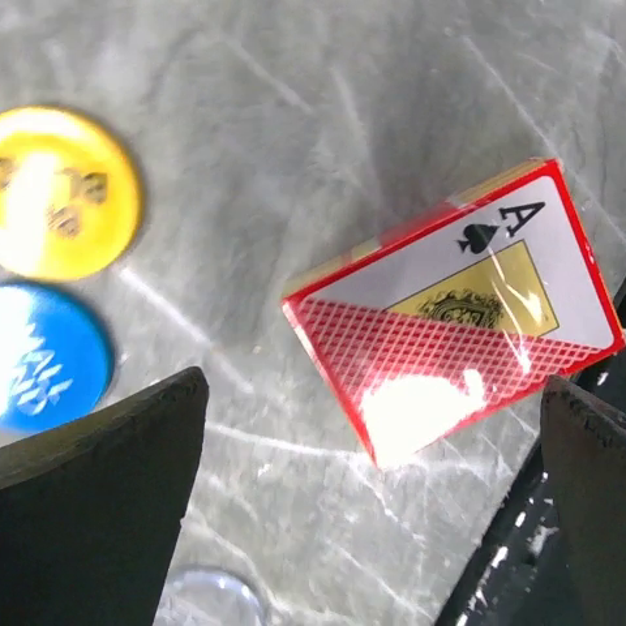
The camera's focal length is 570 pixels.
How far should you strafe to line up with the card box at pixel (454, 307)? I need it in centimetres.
right 2.3
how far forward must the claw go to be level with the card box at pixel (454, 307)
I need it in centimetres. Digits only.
2.9
